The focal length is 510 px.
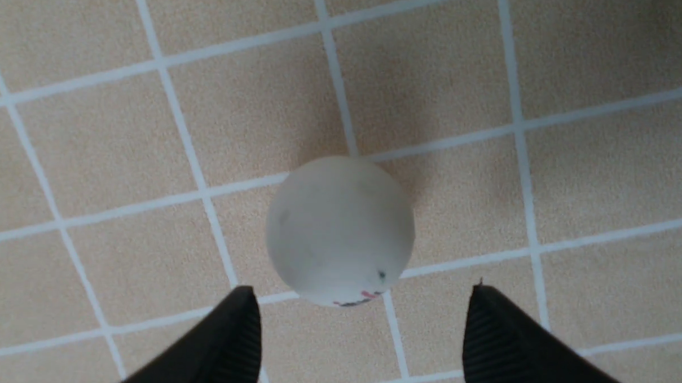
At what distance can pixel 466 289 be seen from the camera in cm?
16.0

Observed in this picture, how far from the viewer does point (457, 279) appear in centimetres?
15.9

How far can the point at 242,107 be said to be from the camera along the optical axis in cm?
14.7

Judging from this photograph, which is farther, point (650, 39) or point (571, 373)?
point (650, 39)

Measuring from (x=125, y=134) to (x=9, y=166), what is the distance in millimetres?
38

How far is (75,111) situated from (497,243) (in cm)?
13.1

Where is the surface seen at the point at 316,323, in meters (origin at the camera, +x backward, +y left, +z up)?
(-0.167, 0.008, -0.043)

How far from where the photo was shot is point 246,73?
0.472 ft

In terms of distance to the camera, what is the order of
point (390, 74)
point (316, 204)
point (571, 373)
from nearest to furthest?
point (571, 373) < point (316, 204) < point (390, 74)

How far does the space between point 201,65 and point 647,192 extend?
133 millimetres

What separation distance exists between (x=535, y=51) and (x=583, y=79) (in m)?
0.016

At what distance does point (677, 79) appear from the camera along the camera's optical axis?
137 mm

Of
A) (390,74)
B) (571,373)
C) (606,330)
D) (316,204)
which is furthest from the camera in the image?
(606,330)

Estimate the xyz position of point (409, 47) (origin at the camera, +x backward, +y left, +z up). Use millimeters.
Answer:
(-139, -19, 39)

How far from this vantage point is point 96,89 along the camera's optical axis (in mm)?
148

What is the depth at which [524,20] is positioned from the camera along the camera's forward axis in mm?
135

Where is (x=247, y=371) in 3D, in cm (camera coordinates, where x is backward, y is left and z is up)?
(-10.6, 1.9, -3.7)

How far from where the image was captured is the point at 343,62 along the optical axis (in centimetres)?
14.1

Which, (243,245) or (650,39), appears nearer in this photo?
(650,39)

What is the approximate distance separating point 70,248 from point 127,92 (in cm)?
5.5

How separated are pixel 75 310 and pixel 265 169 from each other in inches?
3.23

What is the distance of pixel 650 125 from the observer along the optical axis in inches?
5.58
